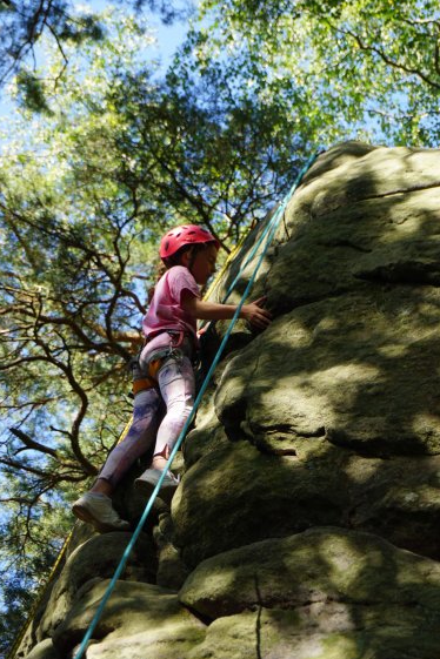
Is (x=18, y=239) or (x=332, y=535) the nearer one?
(x=332, y=535)

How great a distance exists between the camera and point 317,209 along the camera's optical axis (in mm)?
4485

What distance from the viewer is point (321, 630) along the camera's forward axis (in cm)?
227

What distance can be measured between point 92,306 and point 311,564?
688 cm

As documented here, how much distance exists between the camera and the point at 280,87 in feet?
40.8

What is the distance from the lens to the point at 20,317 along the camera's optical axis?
29.4ft

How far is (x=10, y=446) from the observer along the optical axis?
8.40 meters

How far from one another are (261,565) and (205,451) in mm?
943

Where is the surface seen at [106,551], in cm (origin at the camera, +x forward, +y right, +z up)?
(340, -52, -102)

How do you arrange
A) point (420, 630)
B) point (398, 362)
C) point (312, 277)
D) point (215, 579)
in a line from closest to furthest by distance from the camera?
point (420, 630) → point (215, 579) → point (398, 362) → point (312, 277)

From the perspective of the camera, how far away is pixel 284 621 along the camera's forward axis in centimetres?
233

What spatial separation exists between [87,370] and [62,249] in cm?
178

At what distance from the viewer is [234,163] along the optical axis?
9417mm

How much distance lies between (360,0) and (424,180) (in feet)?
36.8

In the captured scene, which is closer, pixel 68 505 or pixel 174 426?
pixel 174 426

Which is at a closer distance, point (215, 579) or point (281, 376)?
point (215, 579)

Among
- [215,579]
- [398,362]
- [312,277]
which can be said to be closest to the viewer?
[215,579]

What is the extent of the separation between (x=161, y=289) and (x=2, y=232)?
5441 mm

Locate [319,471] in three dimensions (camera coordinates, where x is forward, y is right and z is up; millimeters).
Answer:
(2860, 386, -552)

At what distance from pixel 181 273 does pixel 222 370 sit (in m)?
0.62

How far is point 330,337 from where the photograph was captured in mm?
3469

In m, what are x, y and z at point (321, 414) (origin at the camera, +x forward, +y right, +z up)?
(3.04, 0.42, -0.35)

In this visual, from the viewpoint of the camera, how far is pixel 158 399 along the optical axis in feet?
13.4
